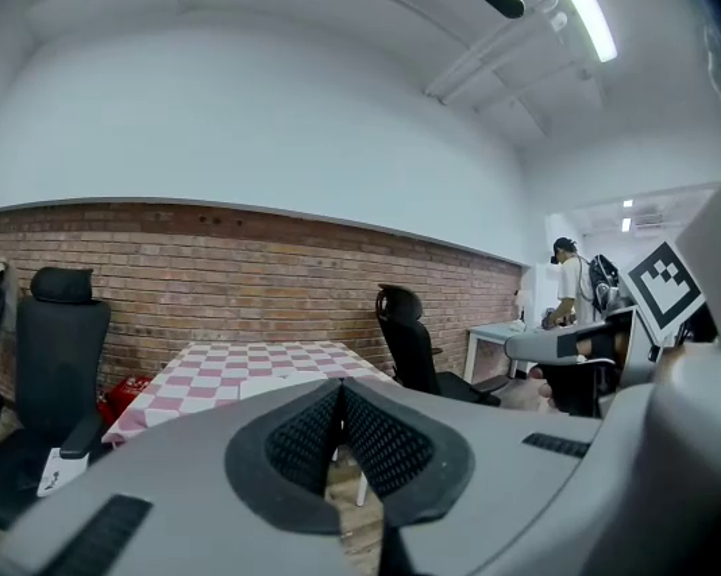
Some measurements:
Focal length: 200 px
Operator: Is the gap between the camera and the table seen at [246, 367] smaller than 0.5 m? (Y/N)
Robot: N
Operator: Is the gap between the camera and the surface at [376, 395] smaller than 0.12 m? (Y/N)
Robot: Y
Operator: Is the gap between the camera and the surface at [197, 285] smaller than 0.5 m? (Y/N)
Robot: N
